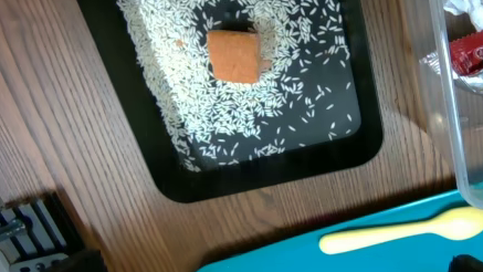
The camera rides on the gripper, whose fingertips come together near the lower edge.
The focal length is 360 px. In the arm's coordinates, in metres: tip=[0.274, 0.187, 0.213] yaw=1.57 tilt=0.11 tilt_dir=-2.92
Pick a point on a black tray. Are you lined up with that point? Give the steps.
Black tray: at (186, 186)
Spot straight below the gripper: (283, 93)
Gap right in the image ~ -0.083 m
Gap up in the image ~ -0.081 m
Image right, in the arm's axes = (cos(yaw), sin(yaw)) = (cos(1.57), sin(1.57)) = (0.001, 1.000)
Image up, in the arm's axes = (-sin(yaw), cos(yaw)) = (-1.000, 0.001)
Move = gap right * image right + gap up * image up = -0.083 * (0.001, 1.000) + (-0.081) * (-1.000, 0.001) = (0.081, -0.083) m
Goal = tip + move = (0.274, 0.187) + (0.081, -0.083) = (0.355, 0.104) m
Distance to move = sqrt(0.081**2 + (-0.083)**2) = 0.116 m
Lined up (within 0.02 m)? 0.116 >= 0.02, so no
